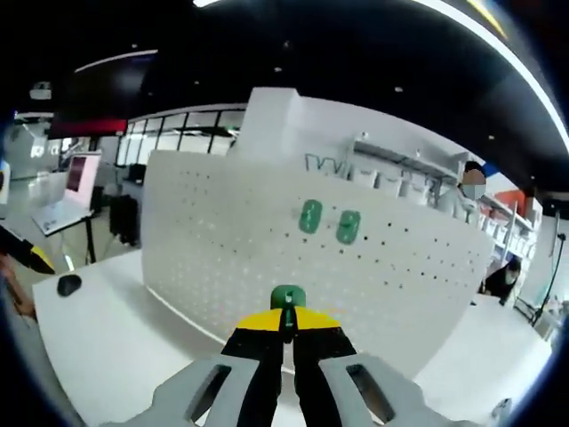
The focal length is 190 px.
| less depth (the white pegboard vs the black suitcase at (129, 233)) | the white pegboard |
